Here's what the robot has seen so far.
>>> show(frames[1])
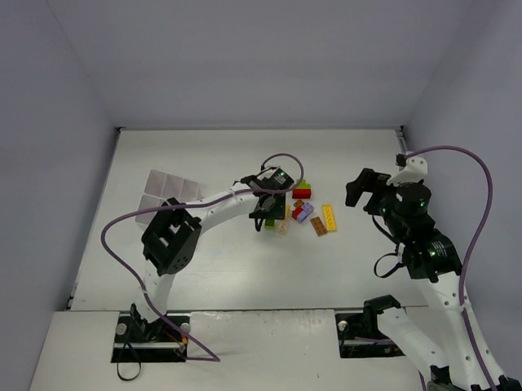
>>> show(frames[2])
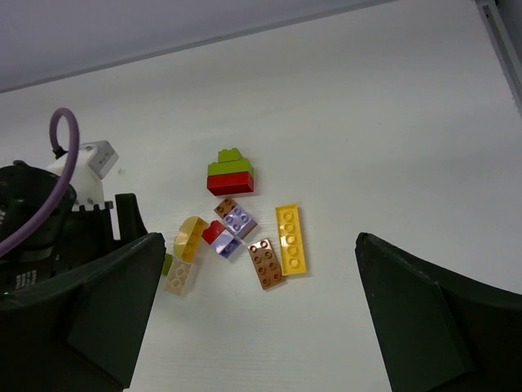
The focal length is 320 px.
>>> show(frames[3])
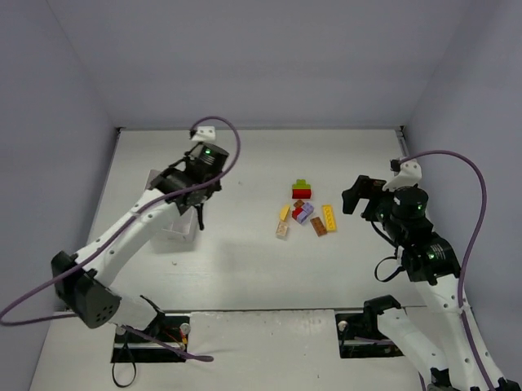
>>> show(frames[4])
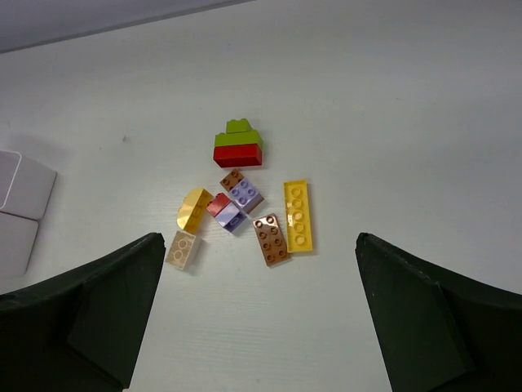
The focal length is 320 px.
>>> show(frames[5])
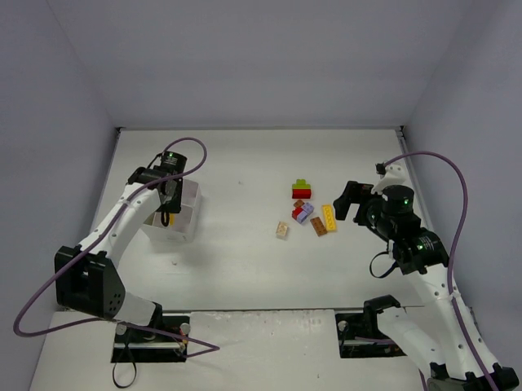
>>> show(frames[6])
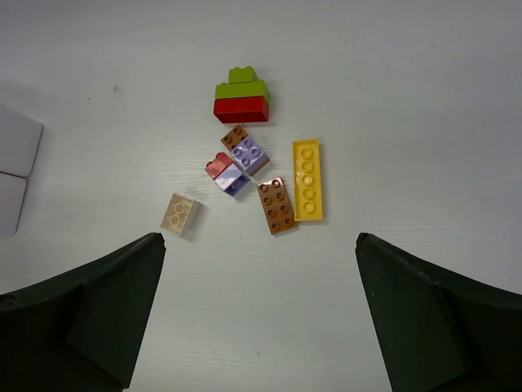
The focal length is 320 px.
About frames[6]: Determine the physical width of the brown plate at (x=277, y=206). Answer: About 31 millimeters, judging by the image.
